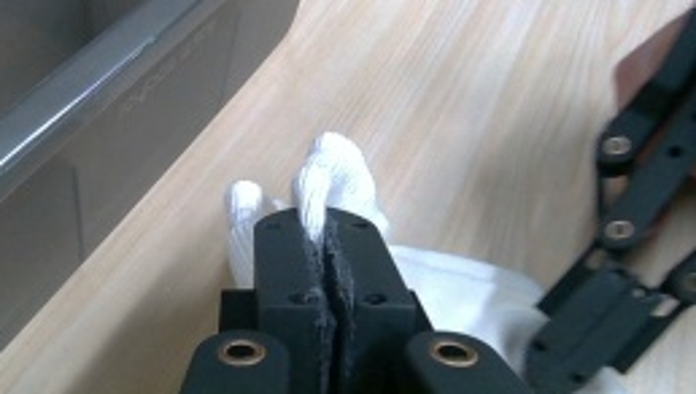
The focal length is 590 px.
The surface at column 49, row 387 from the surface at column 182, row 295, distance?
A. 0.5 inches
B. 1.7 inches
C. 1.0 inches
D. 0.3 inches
B
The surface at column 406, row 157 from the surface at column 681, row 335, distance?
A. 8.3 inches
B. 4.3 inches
B
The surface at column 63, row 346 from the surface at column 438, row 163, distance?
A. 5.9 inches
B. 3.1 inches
A
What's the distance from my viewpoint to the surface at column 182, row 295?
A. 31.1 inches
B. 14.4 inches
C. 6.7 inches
C
